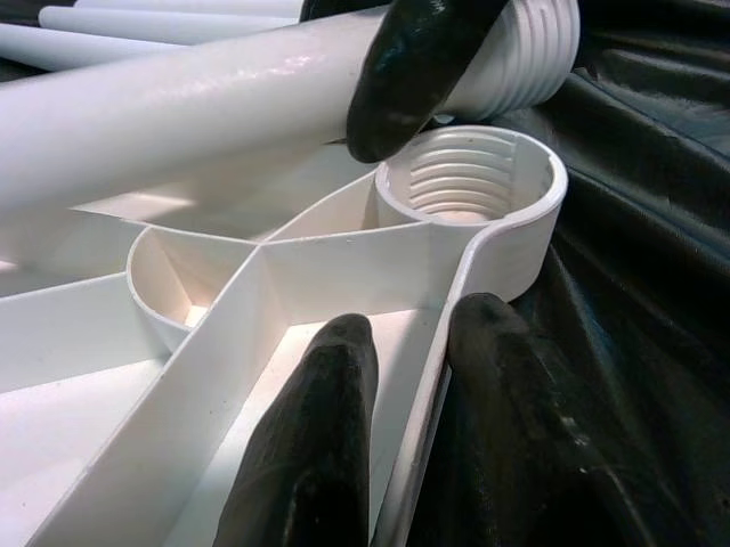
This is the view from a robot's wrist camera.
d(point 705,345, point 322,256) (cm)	10.6
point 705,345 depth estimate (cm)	12.3
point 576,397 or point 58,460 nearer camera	point 576,397
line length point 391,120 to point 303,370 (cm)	7.1
